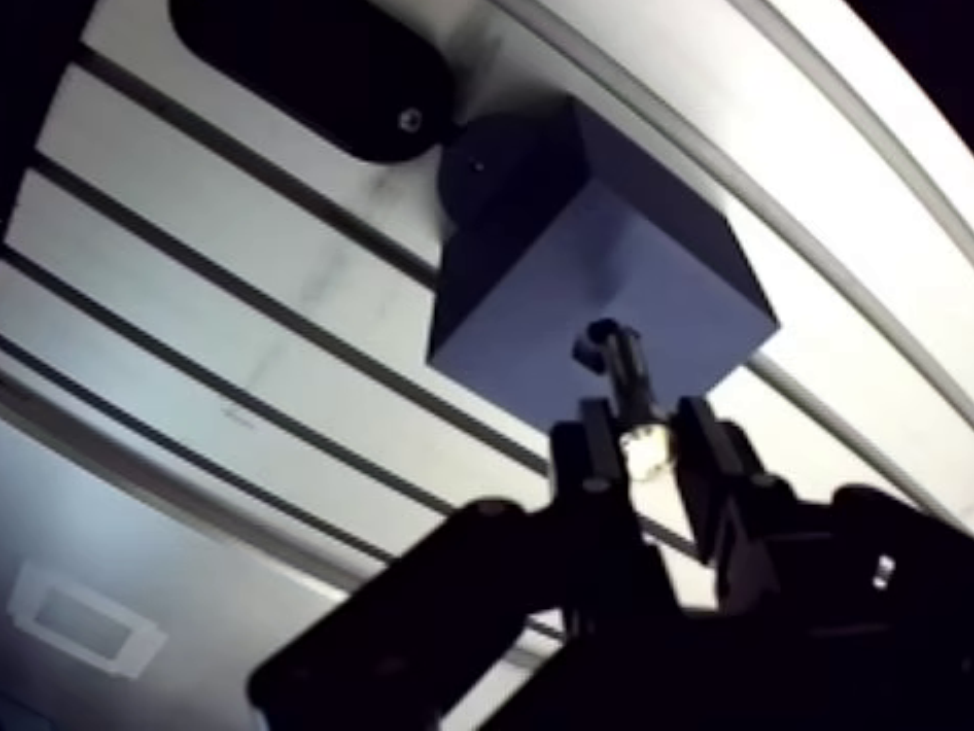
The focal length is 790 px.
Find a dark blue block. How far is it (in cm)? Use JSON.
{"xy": [587, 244], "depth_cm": 20.5}
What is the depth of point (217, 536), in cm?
36.9
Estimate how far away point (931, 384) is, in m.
0.326
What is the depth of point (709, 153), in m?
0.268
